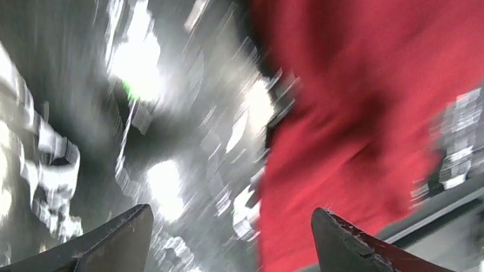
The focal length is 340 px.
how far is the maroon t-shirt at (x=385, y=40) away from the gripper tips
A. 26 in
B. 12 in
C. 5 in
Answer: C. 5 in
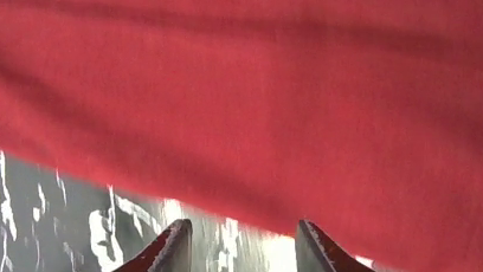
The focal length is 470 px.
how far is the red cloth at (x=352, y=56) away from the gripper tips
A. 4 in
B. 2 in
Answer: A. 4 in
